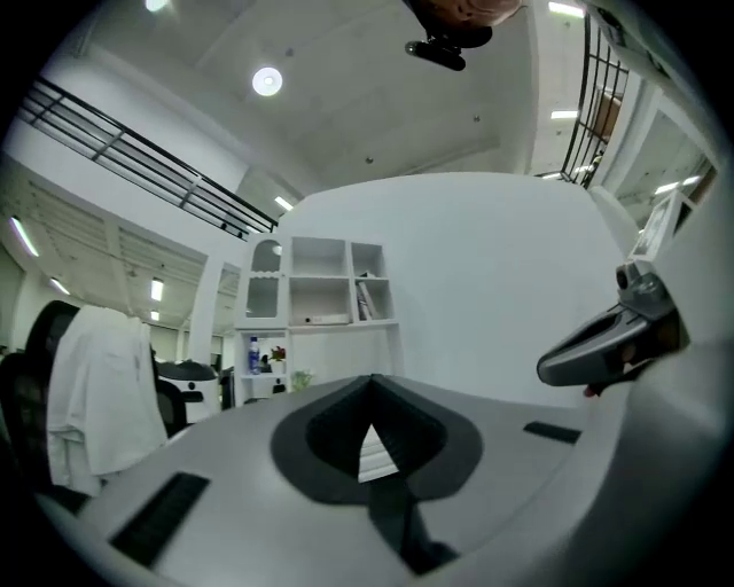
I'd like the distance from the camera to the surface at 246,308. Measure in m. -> 0.854
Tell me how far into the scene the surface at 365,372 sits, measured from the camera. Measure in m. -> 1.376
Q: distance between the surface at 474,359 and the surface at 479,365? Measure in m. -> 0.057
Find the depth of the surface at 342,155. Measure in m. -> 3.931
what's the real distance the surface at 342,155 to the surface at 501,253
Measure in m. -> 4.752
